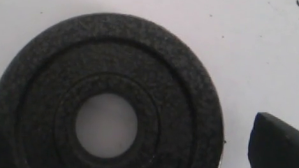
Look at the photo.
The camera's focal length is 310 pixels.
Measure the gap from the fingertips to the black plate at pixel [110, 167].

1.2 cm

